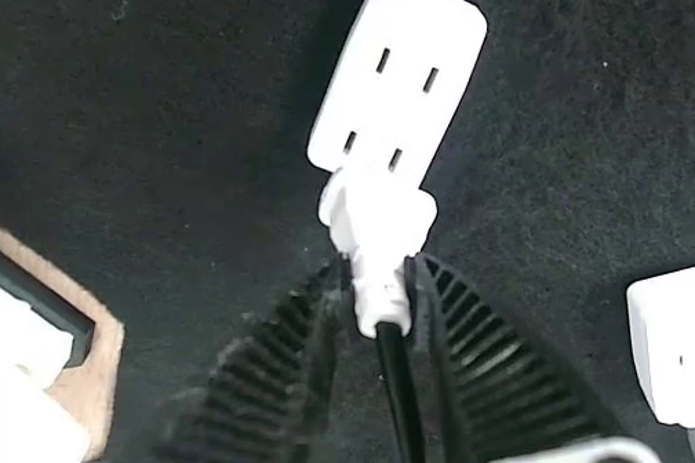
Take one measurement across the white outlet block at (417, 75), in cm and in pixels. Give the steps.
Real size ≈ 3.0 cm
Edges: (345, 47), (463, 94)
Apparent size = √((463 - 345)² + (94 - 47)²) = 127 px
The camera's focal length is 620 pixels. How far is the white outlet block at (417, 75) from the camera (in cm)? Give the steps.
Depth = focal length × real size / apparent size = 620 × 3.0 / 127 = 14.6 cm
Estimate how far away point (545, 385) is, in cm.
9.3
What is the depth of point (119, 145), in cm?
16.7
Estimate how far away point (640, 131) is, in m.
0.175
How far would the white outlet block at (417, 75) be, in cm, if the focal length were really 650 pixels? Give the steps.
Depth = focal length × real size / apparent size = 650 × 3.0 / 127 = 15.4 cm
